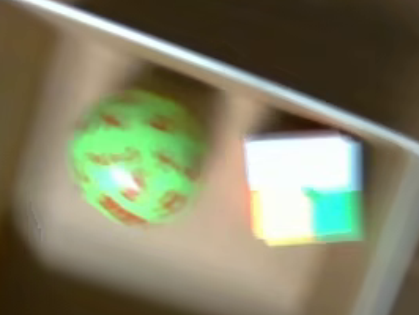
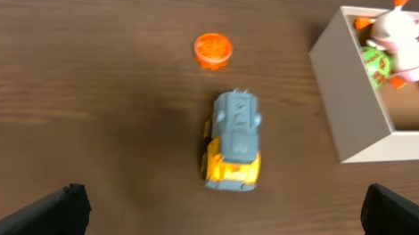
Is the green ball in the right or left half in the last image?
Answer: right
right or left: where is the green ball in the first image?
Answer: left
